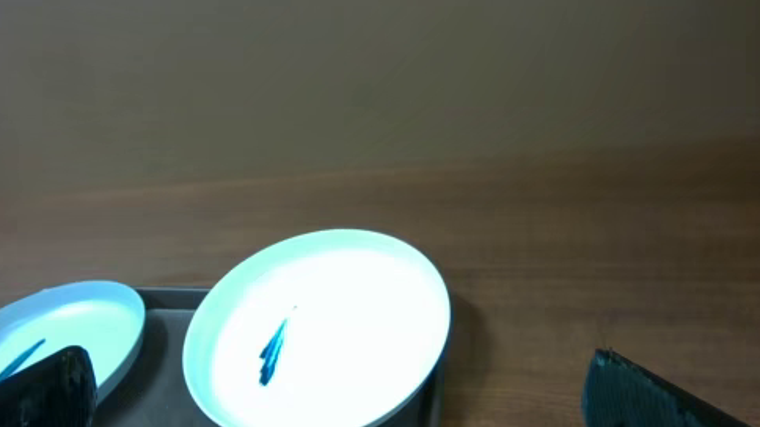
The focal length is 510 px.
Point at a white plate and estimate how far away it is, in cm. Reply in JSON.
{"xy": [346, 281], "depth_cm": 39.9}
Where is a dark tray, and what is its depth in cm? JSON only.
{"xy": [149, 421], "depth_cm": 33.2}
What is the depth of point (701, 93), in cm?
52.7
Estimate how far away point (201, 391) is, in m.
0.321
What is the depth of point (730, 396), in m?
0.275
